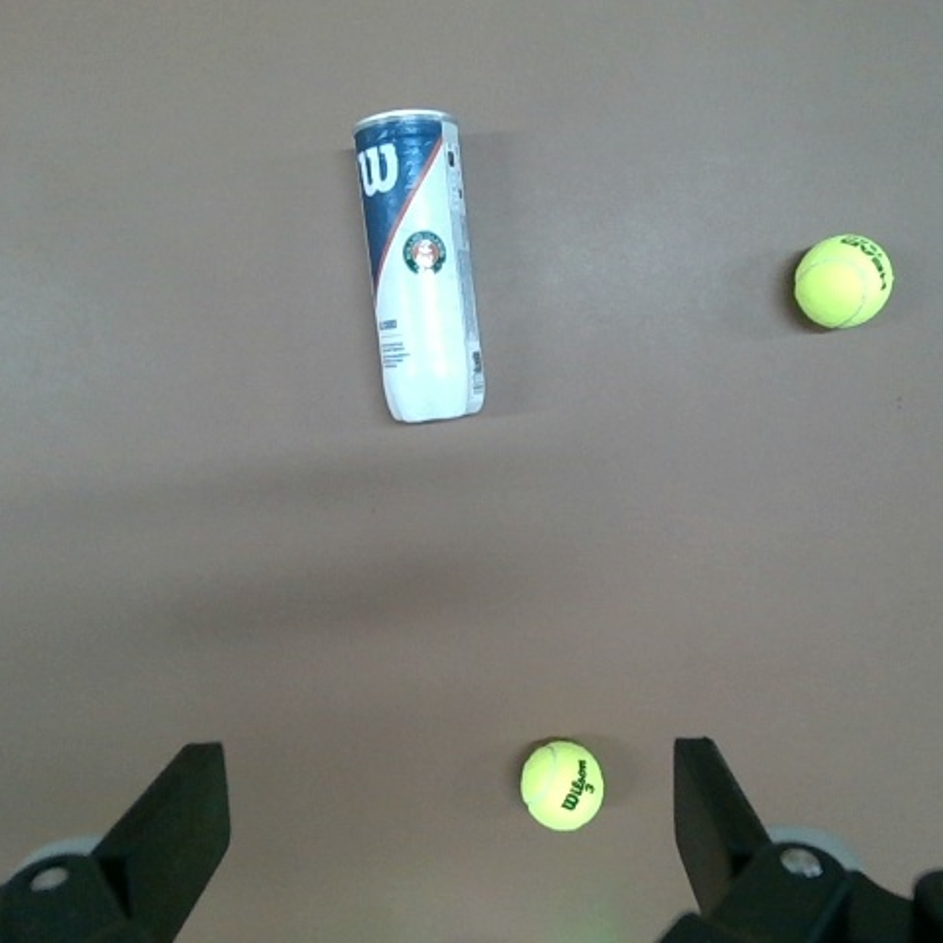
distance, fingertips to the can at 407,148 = 0.442 m
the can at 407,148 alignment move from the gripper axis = 0.048 m to the left, 0.236 m up
